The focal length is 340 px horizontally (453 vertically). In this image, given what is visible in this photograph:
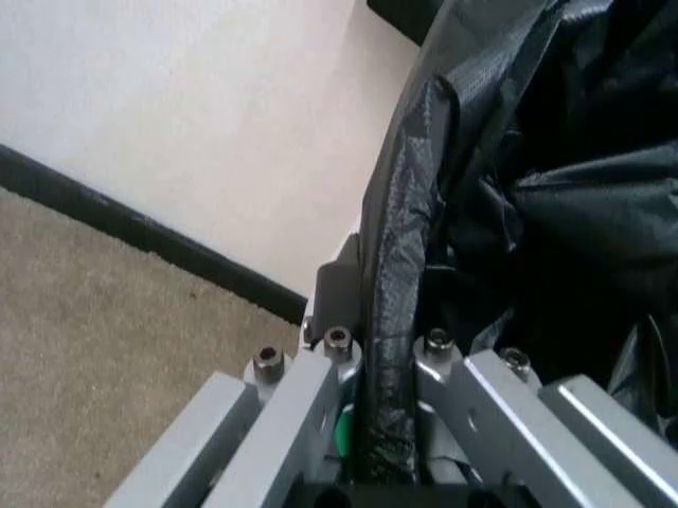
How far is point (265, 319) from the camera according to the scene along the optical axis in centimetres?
58.4

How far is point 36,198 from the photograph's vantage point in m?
0.484

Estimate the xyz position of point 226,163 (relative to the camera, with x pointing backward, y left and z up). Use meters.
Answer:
(-0.453, 0.149, 0.093)

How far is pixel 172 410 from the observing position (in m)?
0.446

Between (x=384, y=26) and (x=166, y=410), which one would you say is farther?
(x=166, y=410)

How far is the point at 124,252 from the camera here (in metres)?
0.513

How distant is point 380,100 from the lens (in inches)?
15.59

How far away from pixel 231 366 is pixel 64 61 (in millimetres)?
356

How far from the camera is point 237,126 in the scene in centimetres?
42.4

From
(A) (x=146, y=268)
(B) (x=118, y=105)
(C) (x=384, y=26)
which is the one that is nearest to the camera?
(C) (x=384, y=26)

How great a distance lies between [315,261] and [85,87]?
341mm

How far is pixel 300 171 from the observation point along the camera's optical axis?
0.456 metres

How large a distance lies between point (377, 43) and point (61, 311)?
463mm

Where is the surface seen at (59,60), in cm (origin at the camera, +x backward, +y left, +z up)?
(-39.2, 32.3, 17.1)

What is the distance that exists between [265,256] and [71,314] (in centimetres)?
25.9

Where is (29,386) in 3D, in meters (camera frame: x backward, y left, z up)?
(-0.384, 0.351, -0.111)

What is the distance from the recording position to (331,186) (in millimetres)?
466

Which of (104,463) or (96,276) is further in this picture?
(96,276)

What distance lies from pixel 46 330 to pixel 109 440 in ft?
0.439

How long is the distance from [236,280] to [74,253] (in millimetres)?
225

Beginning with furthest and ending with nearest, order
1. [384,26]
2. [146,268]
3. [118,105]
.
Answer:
1. [146,268]
2. [118,105]
3. [384,26]

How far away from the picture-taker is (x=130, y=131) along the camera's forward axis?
43.5cm
